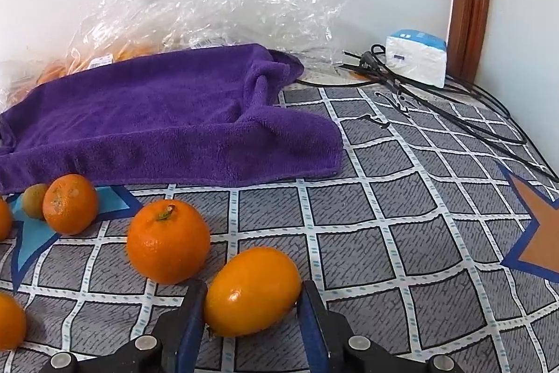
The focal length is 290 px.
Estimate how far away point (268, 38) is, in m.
0.36
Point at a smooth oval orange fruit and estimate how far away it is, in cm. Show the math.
Pixel: (258, 284)
Opposite edges: (213, 331), (288, 256)
Span in pixels = √((288 − 213)² + (331 − 256)²) = 106 px
Real span ≈ 4.1 cm
Depth = focal length × real span ÷ span in pixels = 290 × 4.1 ÷ 106 = 11.2 cm
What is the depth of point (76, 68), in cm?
36.7
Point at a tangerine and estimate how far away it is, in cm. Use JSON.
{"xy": [167, 235], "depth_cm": 12.3}
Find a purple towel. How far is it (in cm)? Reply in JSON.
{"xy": [182, 117], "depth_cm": 24.4}
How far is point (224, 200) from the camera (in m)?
0.18
